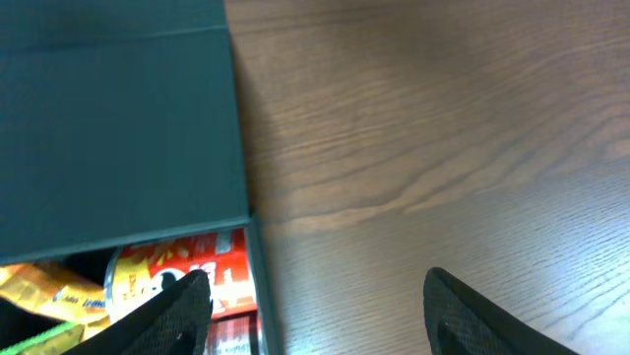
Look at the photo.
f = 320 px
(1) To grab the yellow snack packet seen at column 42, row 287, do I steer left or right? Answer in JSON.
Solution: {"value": "left"}
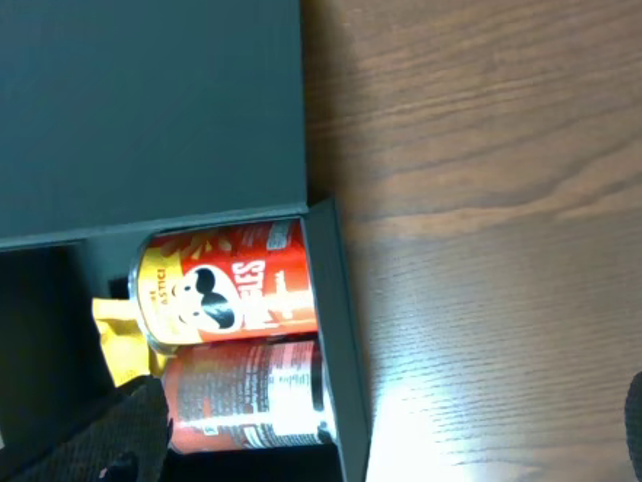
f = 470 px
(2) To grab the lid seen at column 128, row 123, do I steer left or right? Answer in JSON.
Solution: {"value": "left"}
